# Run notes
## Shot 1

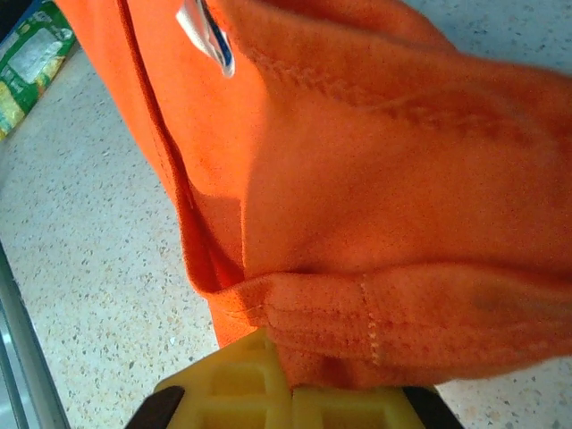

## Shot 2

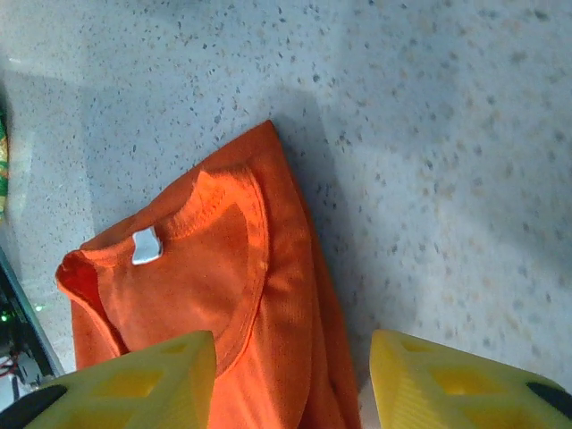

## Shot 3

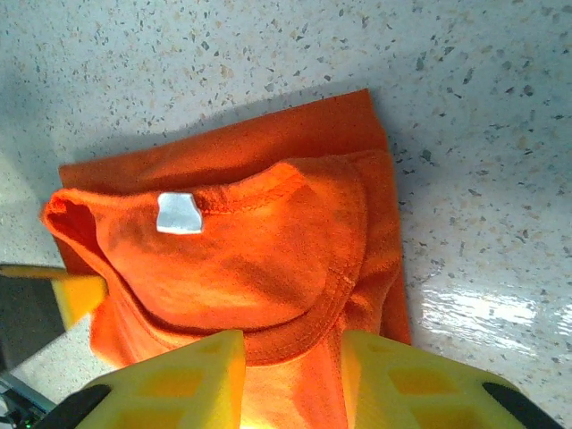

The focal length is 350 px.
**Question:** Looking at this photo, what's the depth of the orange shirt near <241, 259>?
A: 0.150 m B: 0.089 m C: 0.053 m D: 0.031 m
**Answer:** A

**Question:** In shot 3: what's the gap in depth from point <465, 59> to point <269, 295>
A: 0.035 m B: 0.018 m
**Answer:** A

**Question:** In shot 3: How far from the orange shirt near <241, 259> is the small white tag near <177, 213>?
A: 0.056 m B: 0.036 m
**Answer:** B

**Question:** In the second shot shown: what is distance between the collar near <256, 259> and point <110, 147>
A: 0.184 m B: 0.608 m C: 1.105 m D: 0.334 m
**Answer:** A

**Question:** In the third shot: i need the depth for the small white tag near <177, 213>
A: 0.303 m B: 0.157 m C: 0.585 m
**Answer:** B

